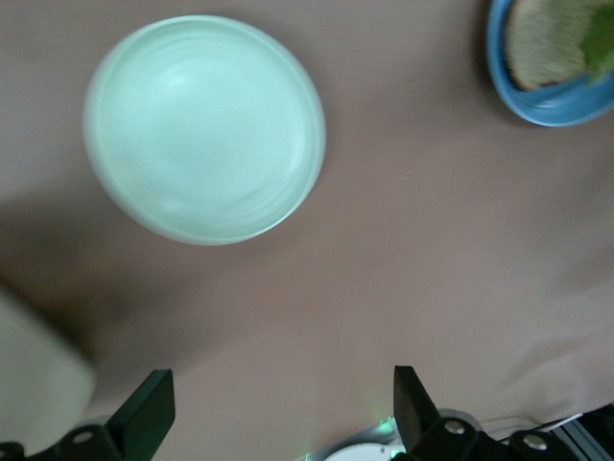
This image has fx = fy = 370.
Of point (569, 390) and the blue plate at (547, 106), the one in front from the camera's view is the blue plate at (547, 106).
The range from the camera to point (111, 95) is 31cm.
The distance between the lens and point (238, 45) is 31cm.
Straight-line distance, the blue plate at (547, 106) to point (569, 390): 53cm.
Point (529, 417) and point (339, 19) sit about 72cm from each other.
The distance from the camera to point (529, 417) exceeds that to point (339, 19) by 34cm.
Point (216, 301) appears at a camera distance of 44cm.
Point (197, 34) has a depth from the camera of 30cm.
